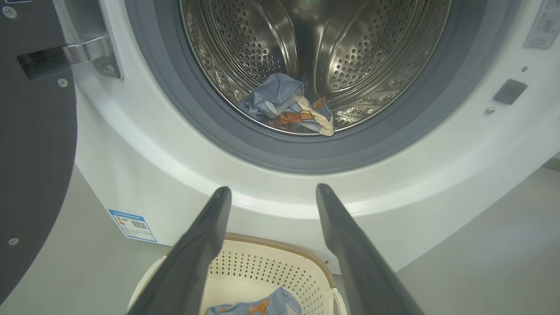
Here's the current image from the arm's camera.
Camera distance of the metal hinge at (88, 50)?
Answer:
187 millimeters
Which of the two, the grey-blue rubber gasket at (190, 105) or point (433, 298), is further from the camera?
Answer:
Point (433, 298)
Checking: how far is the blue label sticker at (132, 225) from my camera right now?
Answer:
407 millimeters
The blue label sticker at (132, 225) to the grey-blue rubber gasket at (190, 105), how far?
Answer:
313 millimeters
How far away does the drum at (350, 52) sit from the point where this was shot?
Answer:
514 millimeters
Which is nearer to us in this shot, point (358, 52) or point (409, 251)?
Answer:
Point (409, 251)
Seen from the camera, which is farther off, point (295, 85) or point (184, 141)?
Answer:
Point (295, 85)
